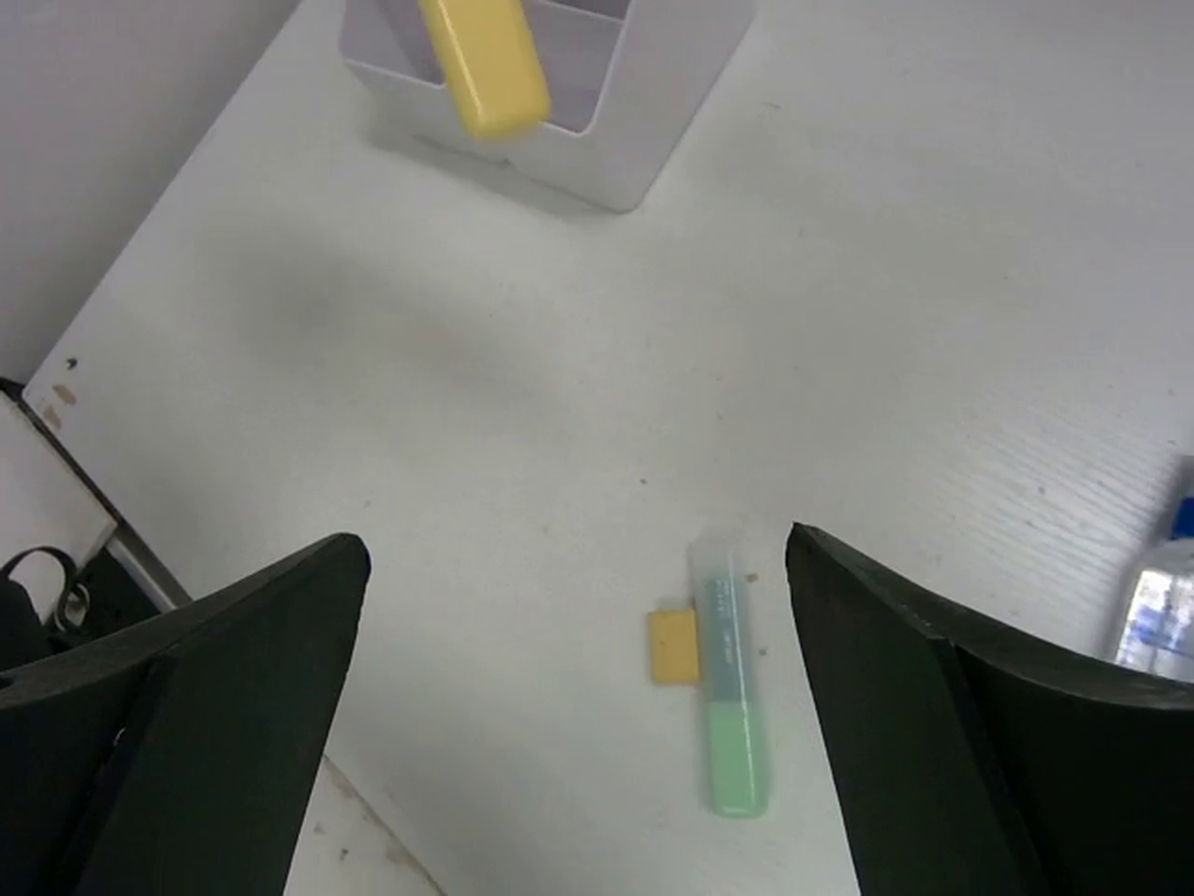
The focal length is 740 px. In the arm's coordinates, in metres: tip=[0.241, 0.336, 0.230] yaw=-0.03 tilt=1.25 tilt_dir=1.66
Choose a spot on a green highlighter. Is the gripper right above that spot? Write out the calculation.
Green highlighter: pixel (739, 779)
Spot straight below the gripper: (742, 640)
Gap right in the picture ≈ -0.005 m
Gap up in the picture ≈ -0.056 m
Picture right, in the arm's axes = (cos(yaw), sin(yaw)) = (cos(-0.03), sin(-0.03)) = (1.000, -0.030)
Picture up, in the arm's axes = (-sin(yaw), cos(yaw)) = (0.030, 1.000)
Move = gap right · picture right + gap up · picture up = -0.005 · (1.000, -0.030) + (-0.056) · (0.030, 1.000) = (-0.007, -0.056) m
Goal = tip + move = (0.241, 0.336) + (-0.007, -0.056) = (0.234, 0.280) m
Distance to move = √((-0.007)² + (-0.056)²) = 0.056 m
Lined up (within 0.02 m)? 0.056 ≥ 0.02, so no
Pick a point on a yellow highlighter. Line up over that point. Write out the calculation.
Yellow highlighter: pixel (482, 42)
Spot straight below the gripper: (742, 640)
Gap right in the picture ≈ -0.016 m
Gap up in the picture ≈ 0.122 m
Picture right, in the arm's axes = (cos(yaw), sin(yaw)) = (cos(-0.03), sin(-0.03)) = (1.000, -0.030)
Picture up, in the arm's axes = (-sin(yaw), cos(yaw)) = (0.030, 1.000)
Move = gap right · picture right + gap up · picture up = -0.016 · (1.000, -0.030) + 0.122 · (0.030, 1.000) = (-0.012, 0.122) m
Goal = tip + move = (0.241, 0.336) + (-0.012, 0.122) = (0.229, 0.458) m
Distance to move = √((-0.012)² + 0.122²) = 0.123 m
Lined up already (within 0.02 m)? 0.123 ≥ 0.02, so no
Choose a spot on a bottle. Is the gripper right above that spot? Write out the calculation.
Bottle: pixel (1153, 643)
Spot straight below the gripper: (742, 640)
Gap right in the picture ≈ 0.153 m
Gap up in the picture ≈ -0.008 m
Picture right, in the arm's axes = (cos(yaw), sin(yaw)) = (cos(-0.03), sin(-0.03)) = (1.000, -0.030)
Picture up, in the arm's axes = (-sin(yaw), cos(yaw)) = (0.030, 1.000)
Move = gap right · picture right + gap up · picture up = 0.153 · (1.000, -0.030) + (-0.008) · (0.030, 1.000) = (0.153, -0.013) m
Goal = tip + move = (0.241, 0.336) + (0.153, -0.013) = (0.394, 0.323) m
Distance to move = √(0.153² + (-0.013)²) = 0.154 m
Lined up (within 0.02 m)? 0.154 ≥ 0.02, so no
